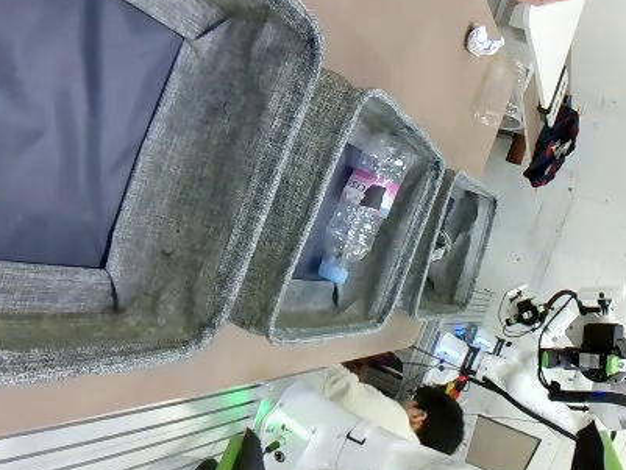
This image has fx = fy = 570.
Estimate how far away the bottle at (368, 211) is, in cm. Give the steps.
Physical size ≈ 5.1 cm
Opposite edges: (341, 199), (383, 218)
Size in the image = √((383 - 341)² + (218 - 199)²) = 46 px
Distance = focal length × physical size / size in the image = 570 × 5.1 / 46 = 63.2 cm
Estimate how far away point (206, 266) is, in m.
0.36
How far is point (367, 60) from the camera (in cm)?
55.4
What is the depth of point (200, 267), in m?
0.36
